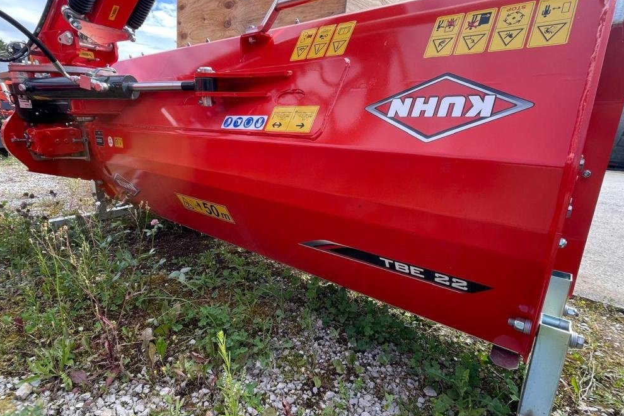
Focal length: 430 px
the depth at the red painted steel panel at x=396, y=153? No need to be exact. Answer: Approx. 95 centimetres
